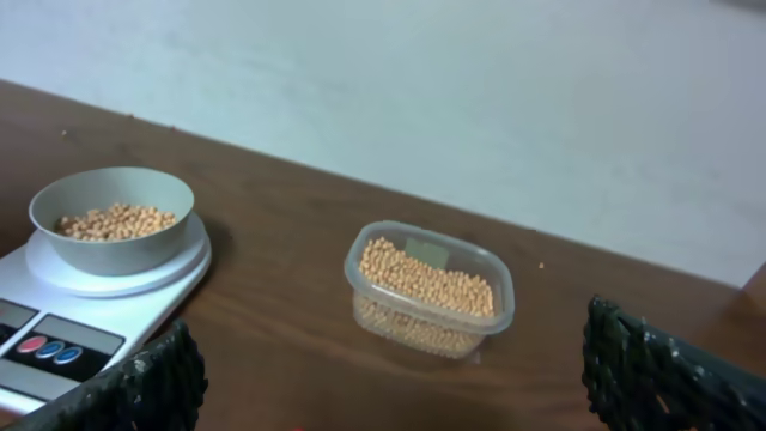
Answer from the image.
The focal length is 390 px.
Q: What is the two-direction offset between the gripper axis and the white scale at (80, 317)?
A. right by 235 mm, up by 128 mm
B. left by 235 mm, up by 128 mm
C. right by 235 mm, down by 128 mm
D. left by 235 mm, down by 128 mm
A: D
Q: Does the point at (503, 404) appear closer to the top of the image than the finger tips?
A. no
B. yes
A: A
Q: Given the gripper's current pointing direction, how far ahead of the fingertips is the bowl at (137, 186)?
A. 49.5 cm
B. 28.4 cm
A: B
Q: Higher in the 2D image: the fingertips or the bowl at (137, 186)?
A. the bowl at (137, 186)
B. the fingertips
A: A
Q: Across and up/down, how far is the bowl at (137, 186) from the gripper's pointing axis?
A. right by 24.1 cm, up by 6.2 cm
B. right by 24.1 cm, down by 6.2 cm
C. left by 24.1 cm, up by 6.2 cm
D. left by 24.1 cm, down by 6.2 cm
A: D
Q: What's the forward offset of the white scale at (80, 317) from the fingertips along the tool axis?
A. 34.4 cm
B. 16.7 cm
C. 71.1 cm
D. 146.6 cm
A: B
